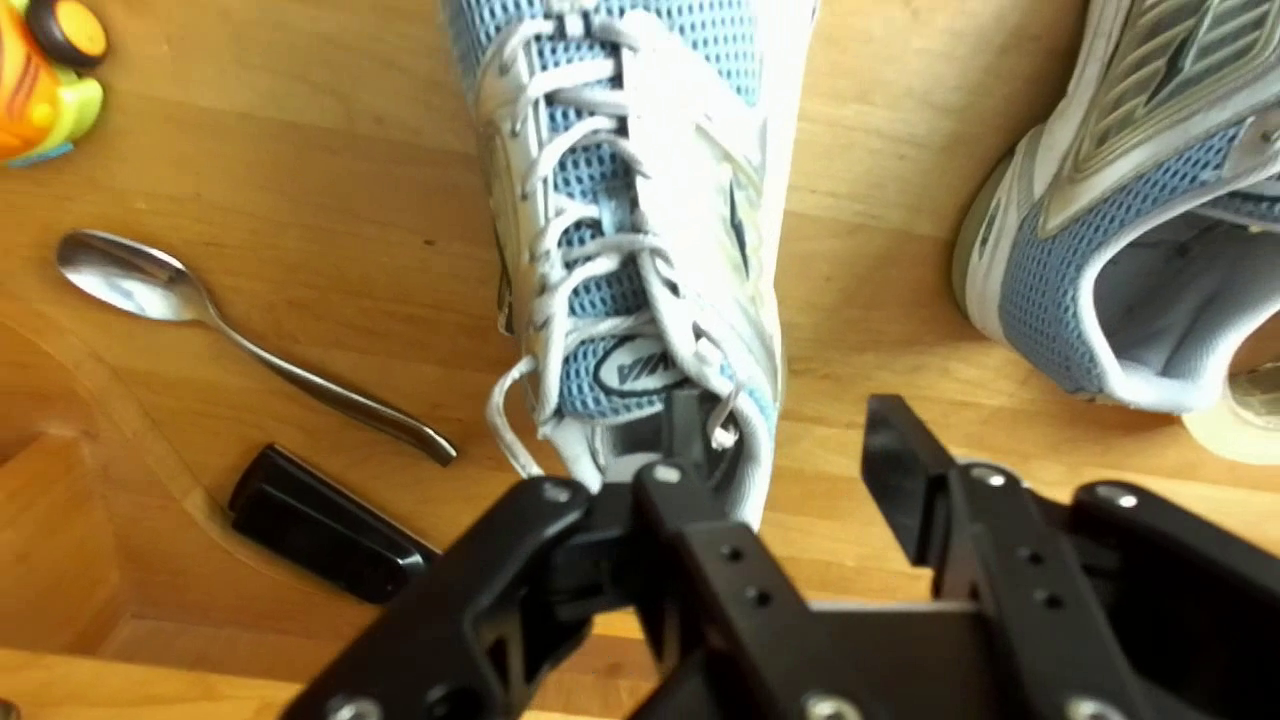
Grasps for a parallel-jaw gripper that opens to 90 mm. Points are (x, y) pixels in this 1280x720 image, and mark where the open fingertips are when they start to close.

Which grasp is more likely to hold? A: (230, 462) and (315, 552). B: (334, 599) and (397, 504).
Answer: B

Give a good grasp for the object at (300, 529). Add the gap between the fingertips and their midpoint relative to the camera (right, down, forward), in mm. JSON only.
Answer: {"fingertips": [[305, 576], [366, 496]], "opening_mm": 77, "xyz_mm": [-178, 101, 421]}

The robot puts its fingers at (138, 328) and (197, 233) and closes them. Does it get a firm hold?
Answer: Yes

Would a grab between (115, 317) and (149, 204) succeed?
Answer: Yes

